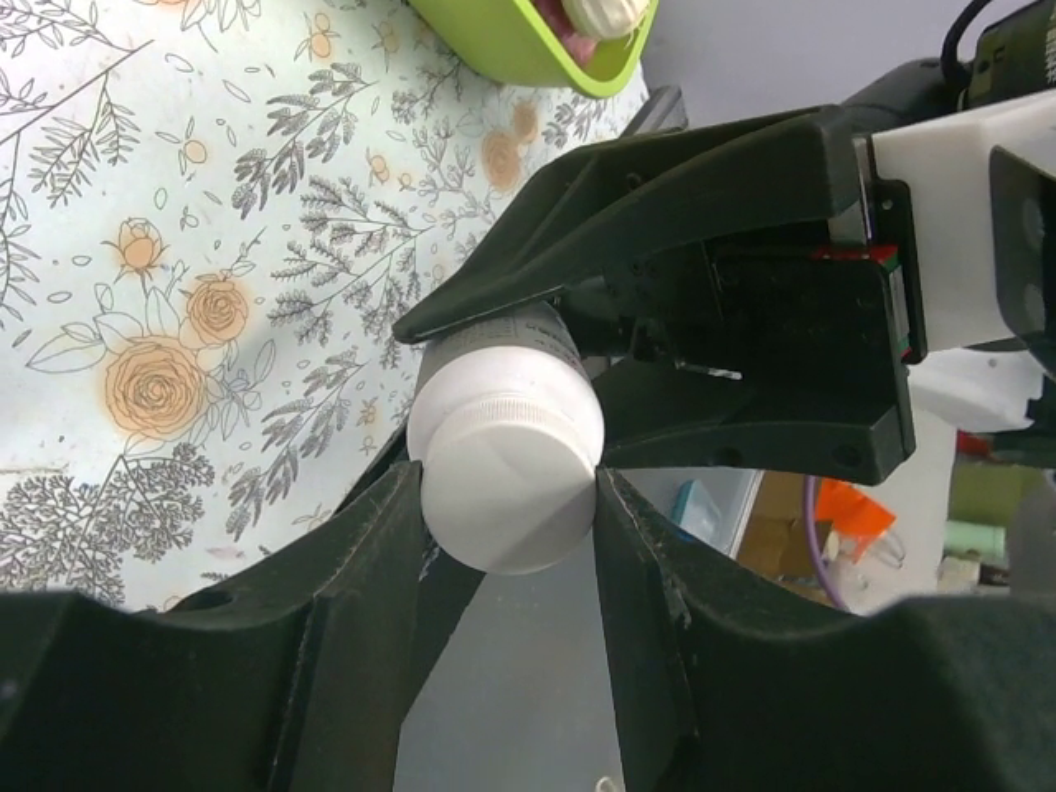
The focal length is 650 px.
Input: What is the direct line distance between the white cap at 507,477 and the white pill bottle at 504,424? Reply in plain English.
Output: The distance of the white cap at 507,477 from the white pill bottle at 504,424 is about 12 millimeters.
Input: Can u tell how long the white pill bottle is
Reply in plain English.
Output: The estimated length of the white pill bottle is 66 millimeters.
